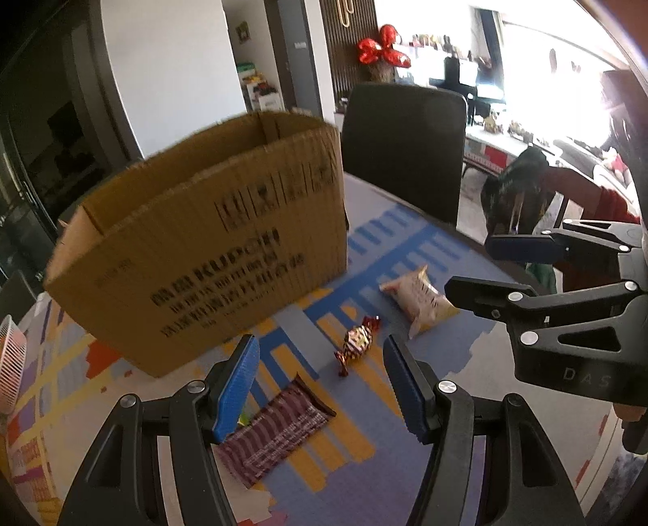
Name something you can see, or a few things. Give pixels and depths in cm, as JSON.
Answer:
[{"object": "dark striped bar", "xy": [279, 429], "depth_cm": 15.3}, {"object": "foil-wrapped candy", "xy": [356, 344], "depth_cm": 18.4}, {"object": "yellow-white snack packet", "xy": [421, 303], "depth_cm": 18.8}, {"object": "open cardboard box", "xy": [203, 250], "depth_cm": 14.4}]

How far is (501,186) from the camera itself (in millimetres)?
393

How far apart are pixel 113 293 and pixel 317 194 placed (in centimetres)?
15.5

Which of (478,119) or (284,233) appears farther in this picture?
(478,119)

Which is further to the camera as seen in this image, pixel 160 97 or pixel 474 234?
pixel 474 234

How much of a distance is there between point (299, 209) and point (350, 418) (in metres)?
0.15

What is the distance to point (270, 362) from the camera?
0.655ft

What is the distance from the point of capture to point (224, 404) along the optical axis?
7.0cm

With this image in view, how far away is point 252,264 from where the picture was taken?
0.577 feet

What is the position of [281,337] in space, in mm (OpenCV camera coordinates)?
(-35, 55, 215)

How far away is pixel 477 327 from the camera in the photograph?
191 millimetres

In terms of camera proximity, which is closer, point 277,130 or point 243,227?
point 243,227

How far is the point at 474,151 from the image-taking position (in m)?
1.45

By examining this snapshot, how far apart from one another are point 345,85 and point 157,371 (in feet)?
8.66

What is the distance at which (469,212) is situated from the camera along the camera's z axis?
1449 millimetres

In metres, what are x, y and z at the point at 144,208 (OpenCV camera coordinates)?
(-0.095, -0.036, 0.106)

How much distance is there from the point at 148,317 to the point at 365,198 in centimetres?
30.4

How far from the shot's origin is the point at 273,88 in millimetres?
2694
